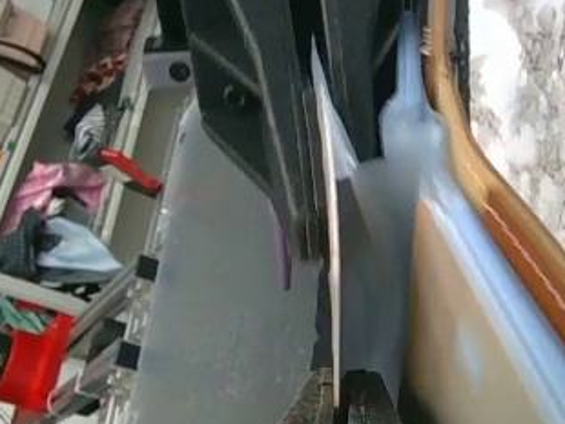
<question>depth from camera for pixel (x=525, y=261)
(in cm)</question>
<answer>About 11.8 cm.</answer>
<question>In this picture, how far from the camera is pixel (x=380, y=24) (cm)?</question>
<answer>About 15.2 cm.</answer>
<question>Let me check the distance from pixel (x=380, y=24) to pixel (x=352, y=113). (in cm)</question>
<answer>About 2.1 cm.</answer>
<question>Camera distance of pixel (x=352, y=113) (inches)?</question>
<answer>About 5.7 in.</answer>
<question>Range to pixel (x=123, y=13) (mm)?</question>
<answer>About 3030 mm.</answer>
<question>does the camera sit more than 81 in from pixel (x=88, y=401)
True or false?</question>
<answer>False.</answer>
